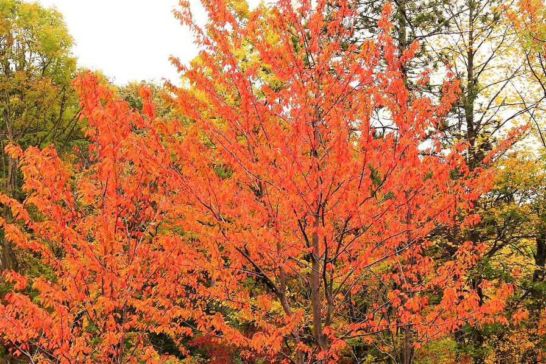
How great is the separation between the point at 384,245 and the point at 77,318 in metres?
4.62

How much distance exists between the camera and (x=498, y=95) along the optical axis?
16.4 m

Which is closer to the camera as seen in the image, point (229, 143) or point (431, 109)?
point (229, 143)

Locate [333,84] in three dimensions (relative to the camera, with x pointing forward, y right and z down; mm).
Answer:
(7547, 791, -1299)

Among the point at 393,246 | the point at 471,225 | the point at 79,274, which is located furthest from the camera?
the point at 471,225

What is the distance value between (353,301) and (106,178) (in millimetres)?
5968

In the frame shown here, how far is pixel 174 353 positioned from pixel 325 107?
576 inches

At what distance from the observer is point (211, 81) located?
7689mm

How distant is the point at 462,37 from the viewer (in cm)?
1624

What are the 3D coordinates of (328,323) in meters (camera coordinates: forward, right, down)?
(7.94, 0.74, 1.91)

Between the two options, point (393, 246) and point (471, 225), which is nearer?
point (393, 246)

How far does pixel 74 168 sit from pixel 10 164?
2.78 meters

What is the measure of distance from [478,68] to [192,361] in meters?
11.4

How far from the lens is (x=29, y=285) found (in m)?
15.9

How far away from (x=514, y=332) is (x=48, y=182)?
476 inches

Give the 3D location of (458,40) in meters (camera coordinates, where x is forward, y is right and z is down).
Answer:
(16.65, 5.40, -4.14)

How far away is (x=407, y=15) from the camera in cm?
1606

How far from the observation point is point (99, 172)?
7.53m

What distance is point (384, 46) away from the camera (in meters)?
7.54

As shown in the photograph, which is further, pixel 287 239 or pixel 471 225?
pixel 471 225

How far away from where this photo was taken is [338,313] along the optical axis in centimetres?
1067

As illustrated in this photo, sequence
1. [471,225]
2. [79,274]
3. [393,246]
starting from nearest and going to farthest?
[79,274], [393,246], [471,225]

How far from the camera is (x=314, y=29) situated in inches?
289
